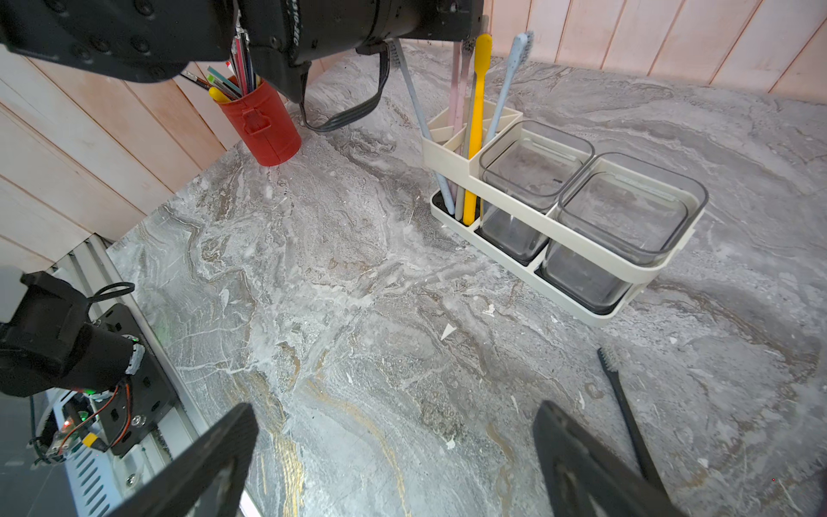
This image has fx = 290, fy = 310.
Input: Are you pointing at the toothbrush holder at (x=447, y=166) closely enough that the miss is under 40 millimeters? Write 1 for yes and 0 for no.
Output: 0
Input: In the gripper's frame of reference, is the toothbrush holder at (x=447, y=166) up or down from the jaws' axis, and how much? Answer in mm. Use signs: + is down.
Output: -31
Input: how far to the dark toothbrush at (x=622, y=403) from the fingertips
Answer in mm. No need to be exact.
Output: 247
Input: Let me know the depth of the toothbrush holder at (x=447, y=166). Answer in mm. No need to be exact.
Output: 300
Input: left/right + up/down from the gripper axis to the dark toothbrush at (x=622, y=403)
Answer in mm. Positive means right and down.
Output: [188, 124]
